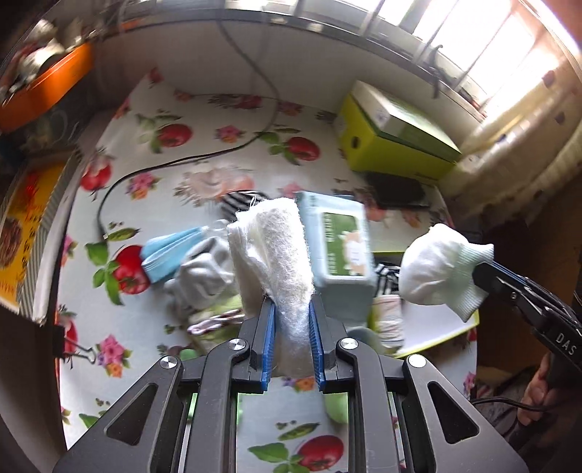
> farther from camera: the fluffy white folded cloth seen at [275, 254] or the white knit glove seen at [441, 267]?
The white knit glove, by depth.
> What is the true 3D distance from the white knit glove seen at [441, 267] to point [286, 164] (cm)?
It's about 30.4 centimeters.
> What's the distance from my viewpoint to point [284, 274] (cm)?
About 11.0 centimeters from the camera.
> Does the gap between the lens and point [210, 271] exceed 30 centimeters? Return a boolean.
False
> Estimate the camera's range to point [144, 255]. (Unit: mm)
Point [144, 255] sits about 234 millimeters away.
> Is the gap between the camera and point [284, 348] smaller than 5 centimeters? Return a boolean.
False
